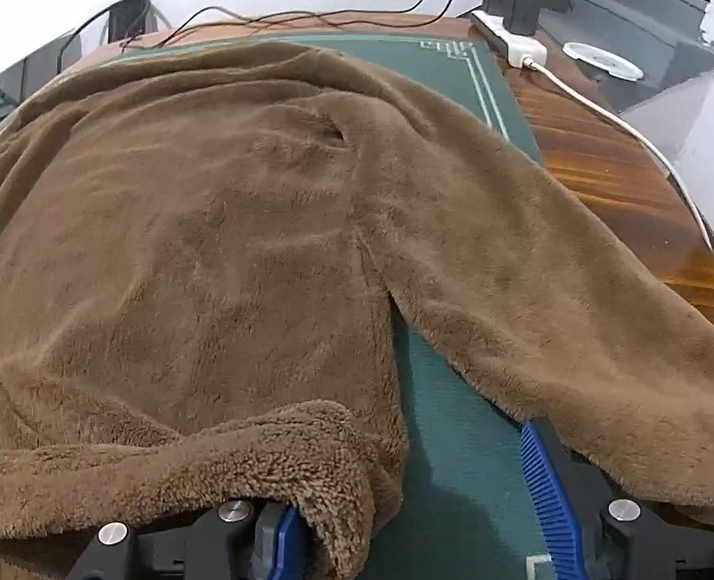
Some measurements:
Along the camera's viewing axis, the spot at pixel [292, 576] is 0.072 m out.
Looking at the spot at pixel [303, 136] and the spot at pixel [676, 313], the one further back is the spot at pixel [303, 136].
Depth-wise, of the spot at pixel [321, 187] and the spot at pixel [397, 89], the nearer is the spot at pixel [321, 187].
